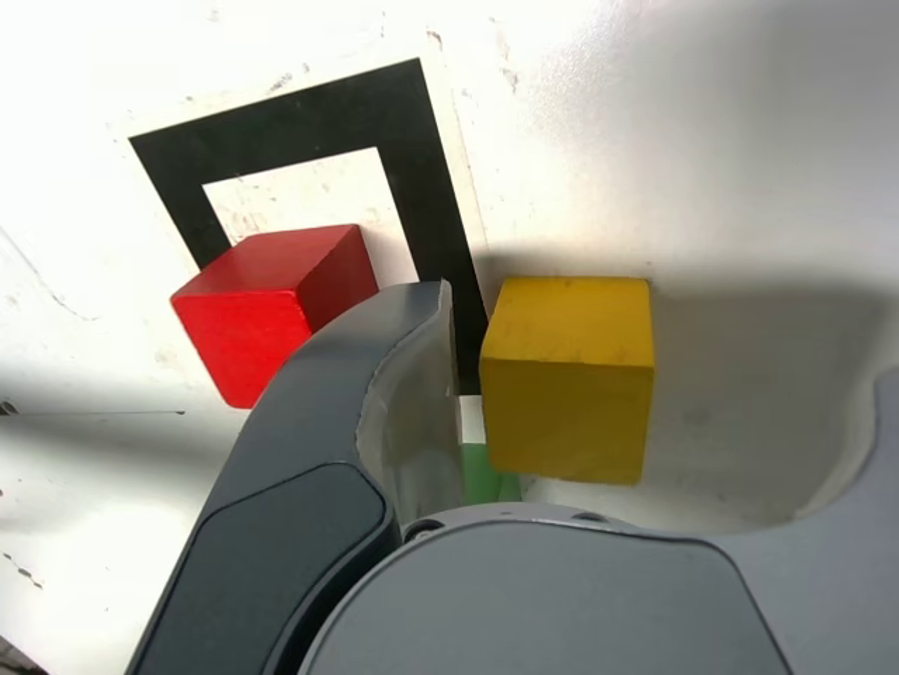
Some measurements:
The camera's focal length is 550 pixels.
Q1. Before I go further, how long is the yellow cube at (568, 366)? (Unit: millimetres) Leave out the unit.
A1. 54

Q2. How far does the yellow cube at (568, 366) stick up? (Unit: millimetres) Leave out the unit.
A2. 45

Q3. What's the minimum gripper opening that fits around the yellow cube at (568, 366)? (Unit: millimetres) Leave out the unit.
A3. 38

